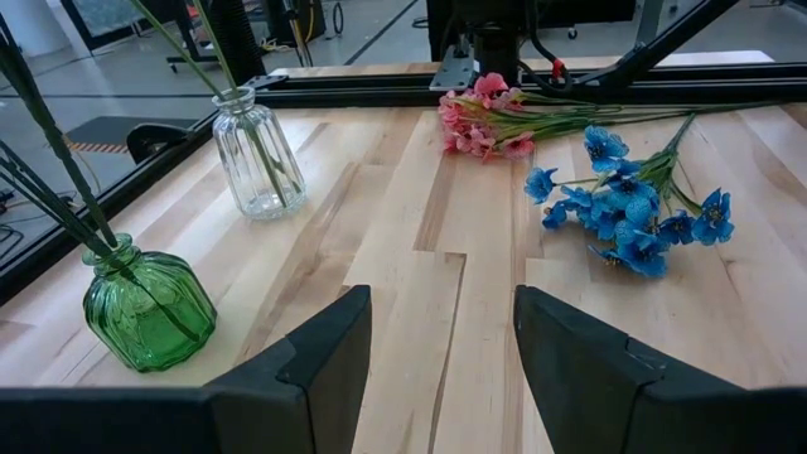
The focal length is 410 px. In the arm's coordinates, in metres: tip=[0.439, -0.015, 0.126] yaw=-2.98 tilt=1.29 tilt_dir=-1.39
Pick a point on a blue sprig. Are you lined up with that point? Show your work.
Blue sprig: pixel (631, 216)
Where the gripper would land, going straight down: below the image
Gap right in the image ≈ 0.131 m
Gap up in the image ≈ 0.145 m
Image right, in the arm's axes = (cos(yaw), sin(yaw)) = (cos(-2.98), sin(-2.98)) = (-0.987, -0.161)
Image up, in the arm's axes = (-sin(yaw), cos(yaw)) = (0.161, -0.987)
Move = gap right · image right + gap up · image up = 0.131 · (-0.987, -0.161) + 0.145 · (0.161, -0.987) = (-0.106, -0.164) m
Goal = tip + move = (0.439, -0.015) + (-0.106, -0.164) = (0.333, -0.179) m
Length of the move = √((-0.106)² + (-0.164)²) = 0.195 m
Lined up (within 0.02 m)? 0.195 ≥ 0.02, so no
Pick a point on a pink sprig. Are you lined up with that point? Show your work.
Pink sprig: pixel (489, 114)
Where the gripper would land, going straight down: below the image
Gap right in the image ≈ 0.068 m
Gap up in the image ≈ 0.332 m
Image right, in the arm's axes = (cos(yaw), sin(yaw)) = (cos(-2.98), sin(-2.98)) = (-0.987, -0.161)
Image up, in the arm's axes = (-sin(yaw), cos(yaw)) = (0.161, -0.987)
Move = gap right · image right + gap up · image up = 0.068 · (-0.987, -0.161) + 0.332 · (0.161, -0.987) = (-0.014, -0.339) m
Goal = tip + move = (0.439, -0.015) + (-0.014, -0.339) = (0.425, -0.354) m
Length of the move = √((-0.014)² + (-0.339)²) = 0.339 m
Lined up (within 0.02 m)? 0.339 ≥ 0.02, so no
